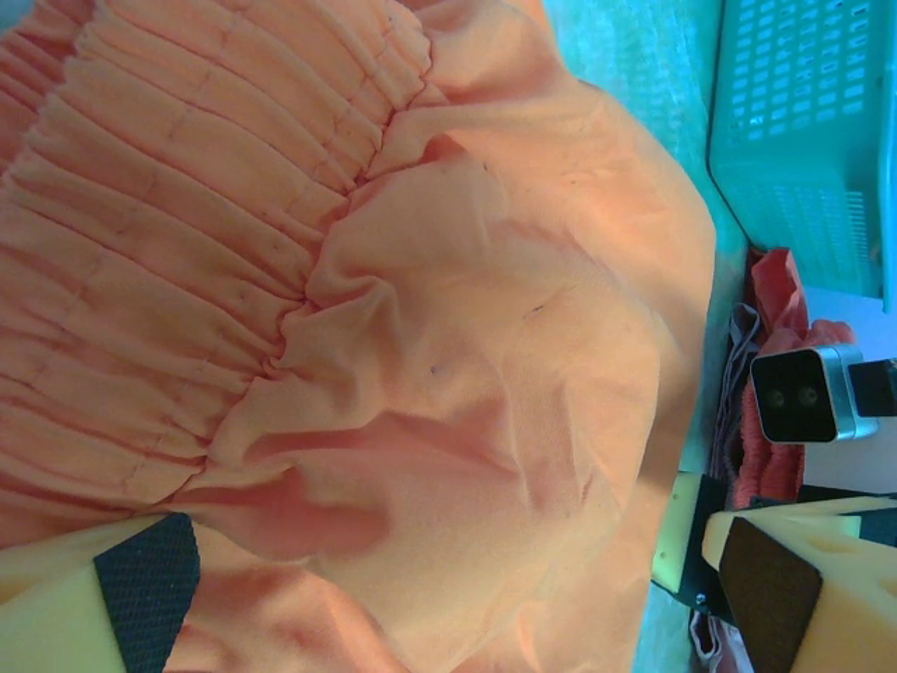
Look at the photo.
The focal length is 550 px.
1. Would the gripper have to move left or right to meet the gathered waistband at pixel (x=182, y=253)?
left
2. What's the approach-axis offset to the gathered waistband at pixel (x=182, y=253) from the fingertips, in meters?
0.025
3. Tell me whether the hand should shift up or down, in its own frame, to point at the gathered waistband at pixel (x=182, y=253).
up
